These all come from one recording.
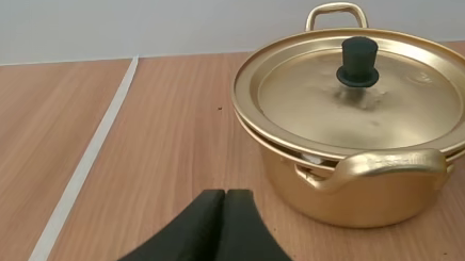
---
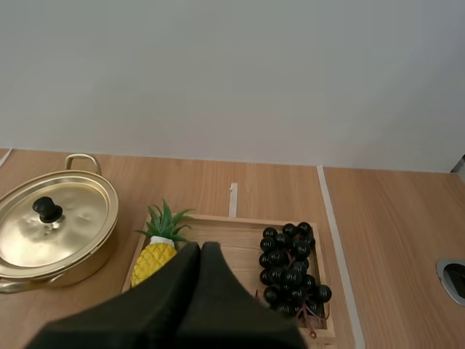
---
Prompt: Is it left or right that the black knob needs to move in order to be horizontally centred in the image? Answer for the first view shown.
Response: left

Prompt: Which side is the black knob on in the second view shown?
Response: left

